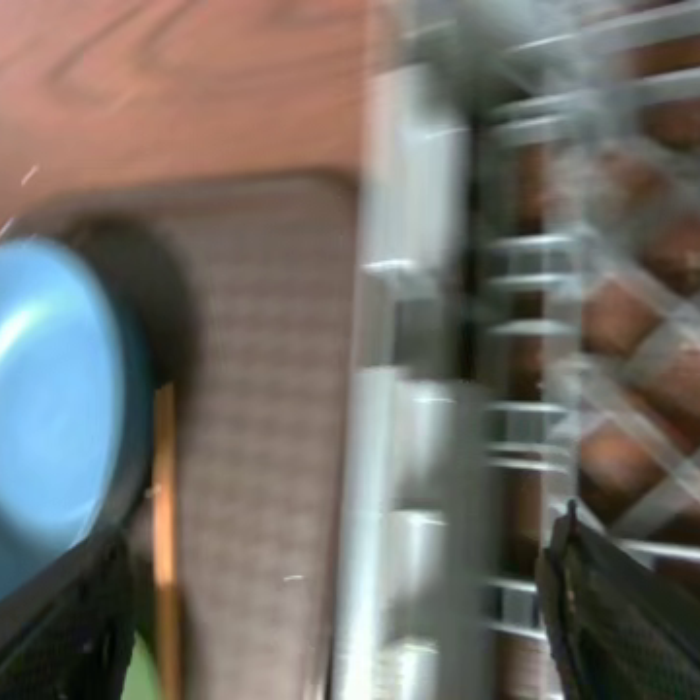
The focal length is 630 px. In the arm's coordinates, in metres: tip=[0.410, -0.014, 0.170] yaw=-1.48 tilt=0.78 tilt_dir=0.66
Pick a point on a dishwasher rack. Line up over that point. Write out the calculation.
Dishwasher rack: at (683, 232)
Where the gripper would land: (538, 519)
Offset right in the image: about 0.059 m
Offset up in the image: about 0.105 m
Image right, in the arm's axes = (cos(yaw), sin(yaw)) = (cos(-1.48), sin(-1.48)) = (0.091, -0.996)
Image up, in the arm's axes = (-sin(yaw), cos(yaw)) = (0.996, 0.091)
Move = offset right * image right + offset up * image up = 0.059 * (0.091, -0.996) + 0.105 * (0.996, 0.091) = (0.110, -0.049) m
Target = tip + move = (0.410, -0.014) + (0.110, -0.049) = (0.520, -0.063) m
Length of the move = sqrt(0.110^2 + (-0.049)^2) = 0.120 m
Lined up already (within 0.02 m)? 0.120 >= 0.02, so no
